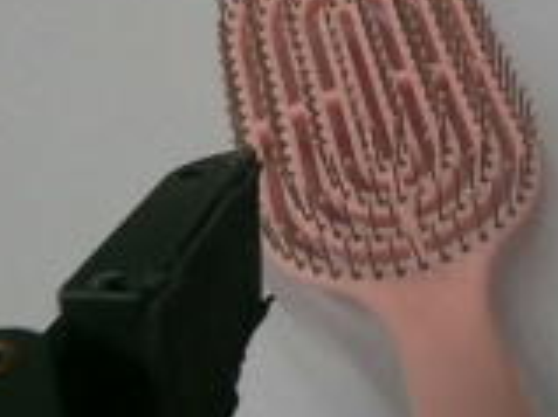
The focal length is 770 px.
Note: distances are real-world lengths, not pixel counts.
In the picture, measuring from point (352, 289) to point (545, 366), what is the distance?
0.149 ft

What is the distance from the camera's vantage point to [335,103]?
0.194 m

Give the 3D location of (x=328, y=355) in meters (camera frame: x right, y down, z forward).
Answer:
(0.012, 0.033, 0.176)

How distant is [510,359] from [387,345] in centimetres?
2.8

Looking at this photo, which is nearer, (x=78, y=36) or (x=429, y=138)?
(x=429, y=138)

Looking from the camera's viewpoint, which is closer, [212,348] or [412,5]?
[212,348]

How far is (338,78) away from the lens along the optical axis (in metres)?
0.198

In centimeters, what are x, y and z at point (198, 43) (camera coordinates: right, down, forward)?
(-2.3, -5.0, 23.4)

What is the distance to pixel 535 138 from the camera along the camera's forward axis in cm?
18.6

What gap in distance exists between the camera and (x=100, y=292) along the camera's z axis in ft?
0.240

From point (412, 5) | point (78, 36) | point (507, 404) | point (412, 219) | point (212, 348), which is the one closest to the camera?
point (212, 348)

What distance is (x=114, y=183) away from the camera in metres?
0.215

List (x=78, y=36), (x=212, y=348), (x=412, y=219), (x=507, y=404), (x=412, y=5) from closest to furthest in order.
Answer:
(x=212, y=348), (x=507, y=404), (x=412, y=219), (x=412, y=5), (x=78, y=36)

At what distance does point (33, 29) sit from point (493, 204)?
0.161 m

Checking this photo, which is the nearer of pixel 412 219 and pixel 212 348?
pixel 212 348

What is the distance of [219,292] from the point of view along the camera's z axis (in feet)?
0.286

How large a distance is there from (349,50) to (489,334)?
88mm

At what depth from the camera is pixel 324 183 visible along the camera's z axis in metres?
0.182

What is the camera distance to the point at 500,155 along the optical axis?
178 millimetres

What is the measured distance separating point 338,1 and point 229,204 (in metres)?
0.135

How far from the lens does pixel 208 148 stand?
21.3 cm

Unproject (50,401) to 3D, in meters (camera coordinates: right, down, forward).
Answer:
(-0.018, 0.015, 0.067)

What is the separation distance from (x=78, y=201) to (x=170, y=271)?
146mm
